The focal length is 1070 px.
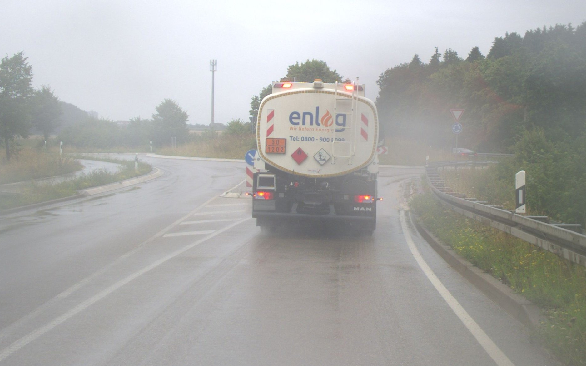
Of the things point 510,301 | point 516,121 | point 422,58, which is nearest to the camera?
point 510,301

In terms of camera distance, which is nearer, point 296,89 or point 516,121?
point 516,121

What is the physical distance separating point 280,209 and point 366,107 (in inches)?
101

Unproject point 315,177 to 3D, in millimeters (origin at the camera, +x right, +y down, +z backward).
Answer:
(430, -110, -20568)

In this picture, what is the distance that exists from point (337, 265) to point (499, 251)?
6706mm

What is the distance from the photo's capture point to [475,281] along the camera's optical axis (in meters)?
13.9

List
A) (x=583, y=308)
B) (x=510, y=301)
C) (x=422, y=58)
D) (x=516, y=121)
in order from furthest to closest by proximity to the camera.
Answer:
(x=422, y=58) > (x=516, y=121) > (x=510, y=301) > (x=583, y=308)

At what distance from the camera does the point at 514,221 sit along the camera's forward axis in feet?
45.6

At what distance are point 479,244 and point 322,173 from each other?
556 centimetres

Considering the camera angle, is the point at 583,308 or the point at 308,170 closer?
the point at 583,308

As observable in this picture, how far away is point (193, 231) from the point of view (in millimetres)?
20737

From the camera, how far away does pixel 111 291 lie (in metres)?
12.3

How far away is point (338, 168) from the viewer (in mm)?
20587

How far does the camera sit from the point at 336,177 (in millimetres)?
20565

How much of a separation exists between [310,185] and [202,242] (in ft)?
7.62

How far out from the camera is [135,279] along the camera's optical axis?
13.4m

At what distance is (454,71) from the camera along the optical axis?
20336 millimetres

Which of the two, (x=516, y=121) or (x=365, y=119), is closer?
(x=516, y=121)

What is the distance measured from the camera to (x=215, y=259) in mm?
20427

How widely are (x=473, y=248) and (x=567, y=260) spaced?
4.65 m

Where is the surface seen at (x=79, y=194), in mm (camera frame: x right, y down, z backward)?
(-7153, 391, -35842)

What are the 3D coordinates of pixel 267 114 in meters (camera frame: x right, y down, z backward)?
(-0.49, -1.31, -20.60)

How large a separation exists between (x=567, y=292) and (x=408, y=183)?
32.3ft
